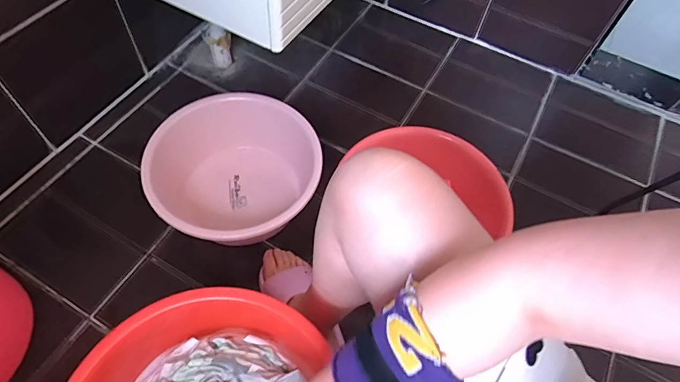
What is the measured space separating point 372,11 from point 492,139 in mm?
579

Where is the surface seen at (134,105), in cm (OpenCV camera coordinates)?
(-53.4, -22.3, 111.0)

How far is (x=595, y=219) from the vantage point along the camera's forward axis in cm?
29.3

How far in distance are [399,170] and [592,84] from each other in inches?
38.55

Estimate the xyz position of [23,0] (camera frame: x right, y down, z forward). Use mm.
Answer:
(-615, -370, 832)

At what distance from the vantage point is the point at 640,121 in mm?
1133

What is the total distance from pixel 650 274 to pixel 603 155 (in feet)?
3.185

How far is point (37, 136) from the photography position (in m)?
0.940

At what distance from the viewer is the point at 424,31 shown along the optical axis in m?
1.310

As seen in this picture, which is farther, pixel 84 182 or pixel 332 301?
pixel 84 182

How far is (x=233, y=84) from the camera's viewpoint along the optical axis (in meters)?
1.210

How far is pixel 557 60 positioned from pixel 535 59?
58mm

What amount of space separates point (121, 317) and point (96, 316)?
4.9 cm

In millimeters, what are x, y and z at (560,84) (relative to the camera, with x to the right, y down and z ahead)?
(593, -287, 1152)

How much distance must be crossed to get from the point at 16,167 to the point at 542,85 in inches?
50.82

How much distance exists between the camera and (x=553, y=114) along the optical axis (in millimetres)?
1118

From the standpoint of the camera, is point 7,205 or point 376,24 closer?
point 7,205

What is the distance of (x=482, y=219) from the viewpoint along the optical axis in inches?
34.91

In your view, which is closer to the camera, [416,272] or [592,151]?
[416,272]

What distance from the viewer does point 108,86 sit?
1125 millimetres

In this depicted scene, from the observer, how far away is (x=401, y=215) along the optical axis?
1.394ft

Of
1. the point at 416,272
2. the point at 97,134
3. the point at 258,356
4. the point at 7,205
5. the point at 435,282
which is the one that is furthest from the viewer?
the point at 97,134

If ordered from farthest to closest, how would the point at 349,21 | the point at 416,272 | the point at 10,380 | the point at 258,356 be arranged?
the point at 349,21, the point at 10,380, the point at 258,356, the point at 416,272
